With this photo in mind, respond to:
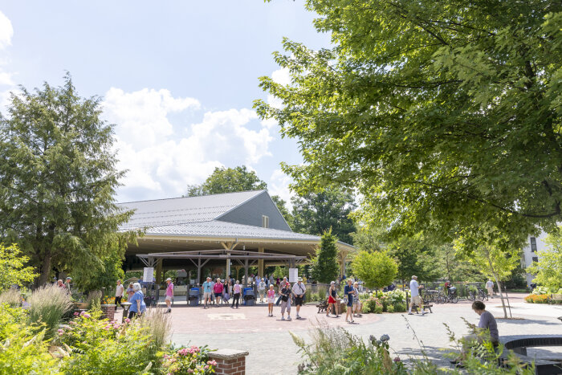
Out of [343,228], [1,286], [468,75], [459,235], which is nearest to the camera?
[468,75]

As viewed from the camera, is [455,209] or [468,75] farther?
[455,209]

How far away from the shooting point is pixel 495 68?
5023mm

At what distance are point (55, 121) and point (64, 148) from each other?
5.87ft

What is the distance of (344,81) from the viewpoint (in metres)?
6.39

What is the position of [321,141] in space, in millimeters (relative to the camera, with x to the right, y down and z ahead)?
(804, -907, 7645)

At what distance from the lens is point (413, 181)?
23.2 ft

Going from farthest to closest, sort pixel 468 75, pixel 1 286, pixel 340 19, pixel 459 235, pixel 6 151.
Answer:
pixel 6 151 → pixel 1 286 → pixel 459 235 → pixel 340 19 → pixel 468 75

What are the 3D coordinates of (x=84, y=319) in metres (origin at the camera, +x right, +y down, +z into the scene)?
(-2.66, 1.79, 5.23)

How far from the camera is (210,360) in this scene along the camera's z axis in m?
5.85

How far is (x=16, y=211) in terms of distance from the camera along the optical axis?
1555 centimetres

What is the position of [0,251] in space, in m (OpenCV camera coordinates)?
(-8.37, 1.92, 11.51)

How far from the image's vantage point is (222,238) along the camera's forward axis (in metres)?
25.1

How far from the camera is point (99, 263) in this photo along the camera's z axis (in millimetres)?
17031

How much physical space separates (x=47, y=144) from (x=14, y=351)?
16015mm

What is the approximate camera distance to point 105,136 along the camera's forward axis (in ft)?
59.9

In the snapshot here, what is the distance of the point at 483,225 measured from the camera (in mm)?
8148

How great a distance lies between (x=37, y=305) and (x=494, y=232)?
10367 mm

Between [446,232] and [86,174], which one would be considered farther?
[86,174]

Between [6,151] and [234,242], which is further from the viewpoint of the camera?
[234,242]

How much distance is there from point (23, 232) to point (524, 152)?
17.5 meters

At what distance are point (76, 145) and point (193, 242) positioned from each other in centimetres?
1125

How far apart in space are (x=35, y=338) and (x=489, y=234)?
8.39 metres
